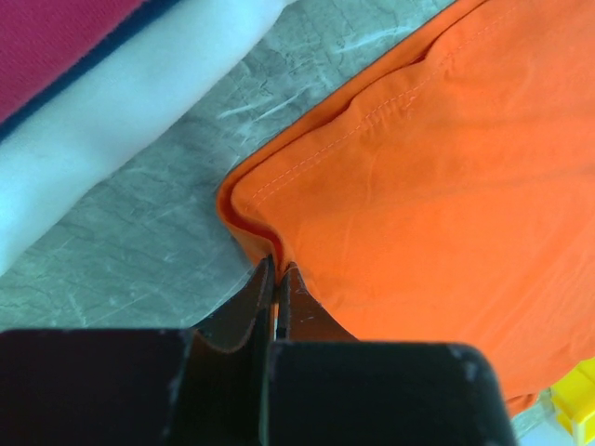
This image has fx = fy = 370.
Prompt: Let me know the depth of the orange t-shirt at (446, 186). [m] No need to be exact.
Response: Roughly 0.22 m.

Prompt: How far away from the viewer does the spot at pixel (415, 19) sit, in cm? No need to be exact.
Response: 16 cm from the camera.

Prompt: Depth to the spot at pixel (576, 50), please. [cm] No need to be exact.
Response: About 20 cm from the camera.

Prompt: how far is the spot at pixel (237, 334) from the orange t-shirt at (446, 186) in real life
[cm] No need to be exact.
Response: About 18 cm.

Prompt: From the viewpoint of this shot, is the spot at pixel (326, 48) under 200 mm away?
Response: Yes

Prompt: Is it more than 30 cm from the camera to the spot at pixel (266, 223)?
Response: No

